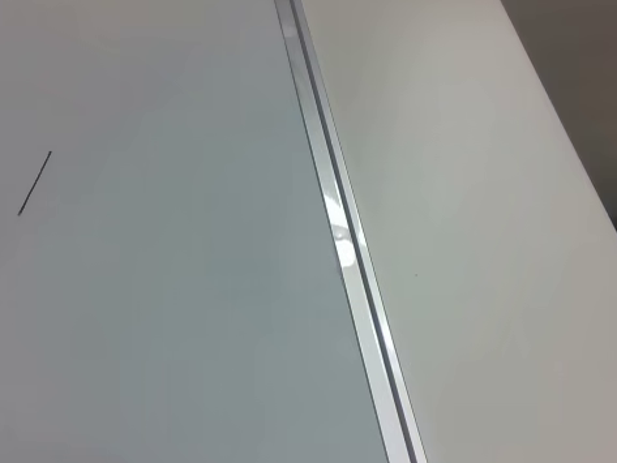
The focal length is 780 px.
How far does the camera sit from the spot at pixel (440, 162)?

Maybe 48 cm.

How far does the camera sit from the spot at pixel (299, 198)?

Maybe 46 cm.

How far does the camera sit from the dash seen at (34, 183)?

Maybe 46 cm.

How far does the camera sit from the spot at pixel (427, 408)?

Maybe 37 cm.

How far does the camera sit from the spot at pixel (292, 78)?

Maybe 53 cm.

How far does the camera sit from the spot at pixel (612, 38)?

Maybe 98 cm.

